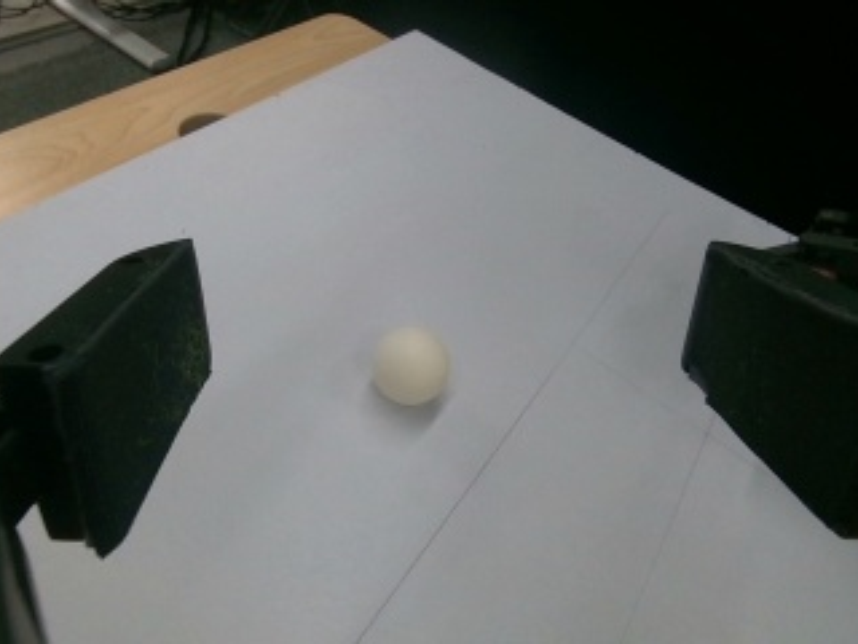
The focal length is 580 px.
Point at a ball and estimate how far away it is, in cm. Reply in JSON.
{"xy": [411, 366], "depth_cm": 28.5}
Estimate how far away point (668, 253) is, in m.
0.442
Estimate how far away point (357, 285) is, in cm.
35.5
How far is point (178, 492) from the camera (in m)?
0.257
